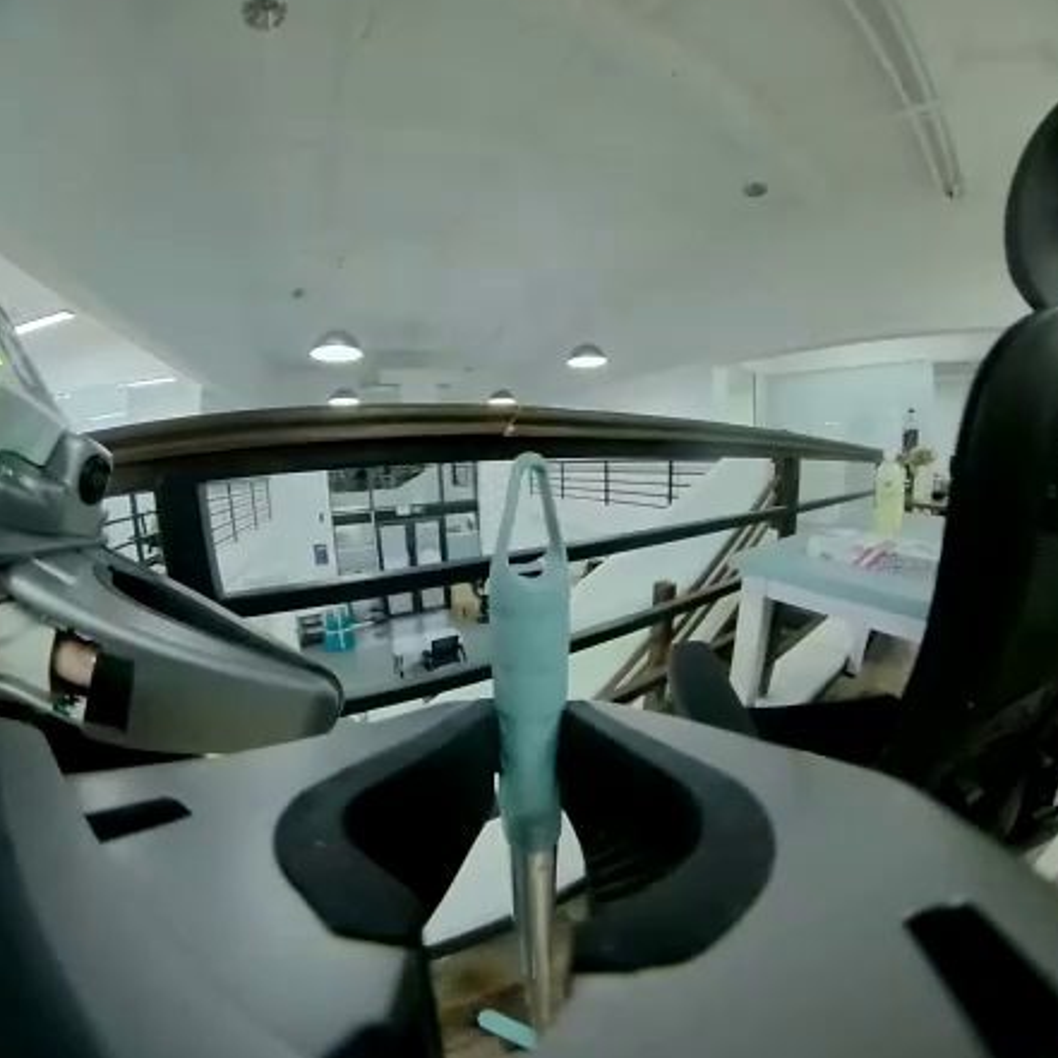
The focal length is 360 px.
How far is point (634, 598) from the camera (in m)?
2.882
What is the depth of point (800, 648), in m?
1.196
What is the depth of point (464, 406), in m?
0.471
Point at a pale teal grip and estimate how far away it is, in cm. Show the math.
Position in the image: (531, 612)
Endpoints: (493, 652), (567, 652)
Apparent span = 567 − 493 = 74 px
Actual span ≈ 2.2 cm
Depth = focal length × actual span / apparent span = 360 × 2.2 / 74 = 10.7 cm
